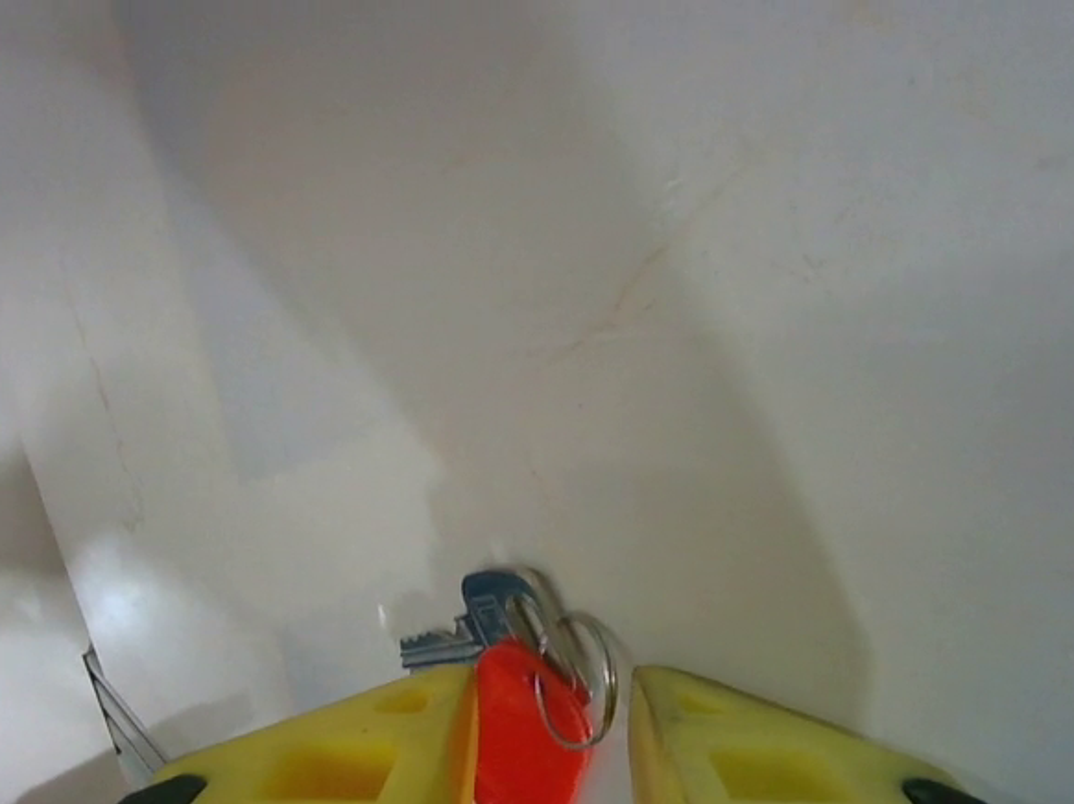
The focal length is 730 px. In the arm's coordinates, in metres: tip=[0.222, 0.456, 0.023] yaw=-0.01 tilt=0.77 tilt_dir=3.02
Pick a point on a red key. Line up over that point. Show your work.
Red key: at (517, 756)
Where the gripper would land: (595, 672)
Error right in the picture ≈ -0.010 m
Error up in the picture ≈ -0.018 m
Picture right, in the arm's axes = (cos(yaw), sin(yaw)) = (cos(-0.01), sin(-0.01)) = (1.000, -0.010)
Picture up, in the arm's axes = (-sin(yaw), cos(yaw)) = (0.010, 1.000)
Move = error right * picture right + error up * picture up = -0.010 * (1.000, -0.010) + (-0.018) * (0.010, 1.000) = (-0.010, -0.018) m
Target = tip + move = (0.222, 0.456) + (-0.010, -0.018) = (0.212, 0.438) m
Length of the move = sqrt((-0.010)^2 + (-0.018)^2) = 0.021 m
Already lined up (within 0.02 m)? 0.021 >= 0.02, so no
